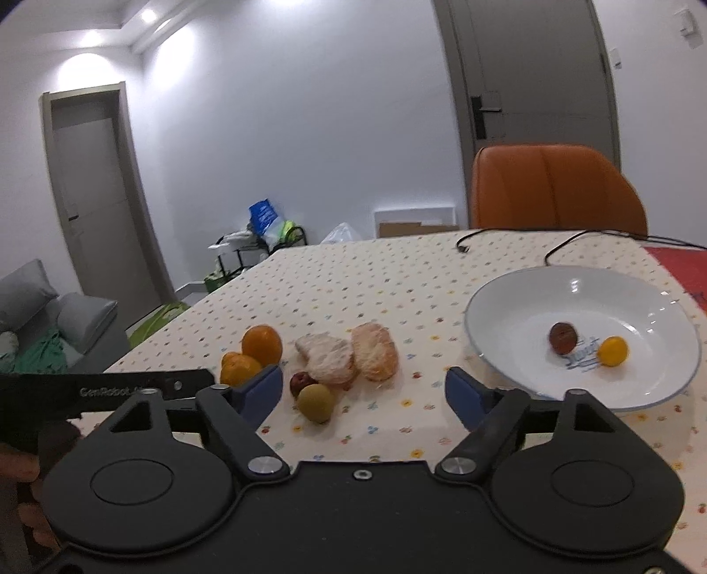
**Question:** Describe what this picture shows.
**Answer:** A black two-jawed gripper faces a table with a patterned cloth, holding several fruits and a white dish with two small round items, in a room with white walls and grey doors.

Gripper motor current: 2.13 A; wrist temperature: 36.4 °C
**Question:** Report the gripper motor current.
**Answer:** The gripper motor current is 2.13 A.

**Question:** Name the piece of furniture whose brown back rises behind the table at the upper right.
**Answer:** A chair

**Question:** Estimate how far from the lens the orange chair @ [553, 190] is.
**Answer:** 25.8 inches.

